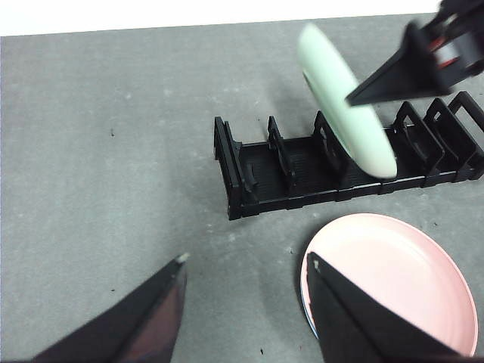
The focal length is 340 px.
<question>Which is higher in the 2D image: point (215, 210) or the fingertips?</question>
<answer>Point (215, 210) is higher in the 2D image.</answer>
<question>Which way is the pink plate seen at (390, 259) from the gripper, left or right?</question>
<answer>Hmm, right.</answer>
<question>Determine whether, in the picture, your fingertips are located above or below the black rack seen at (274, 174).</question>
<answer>In the picture, the fingertips are below the black rack seen at (274, 174).</answer>
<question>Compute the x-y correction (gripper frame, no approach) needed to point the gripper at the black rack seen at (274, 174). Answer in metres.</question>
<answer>In the tool frame, pointing the fingers straight at the black rack seen at (274, 174) calls for a shift of 0.039 metres right and 0.094 metres down.</answer>
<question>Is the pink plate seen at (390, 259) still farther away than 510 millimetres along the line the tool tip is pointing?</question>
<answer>Nope.</answer>
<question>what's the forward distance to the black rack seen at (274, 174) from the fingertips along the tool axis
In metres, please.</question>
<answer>0.369 metres more.</answer>
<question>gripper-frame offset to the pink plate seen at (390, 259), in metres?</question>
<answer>Move the gripper 0.182 metres right, 0.177 metres down and 0.276 metres forward.</answer>
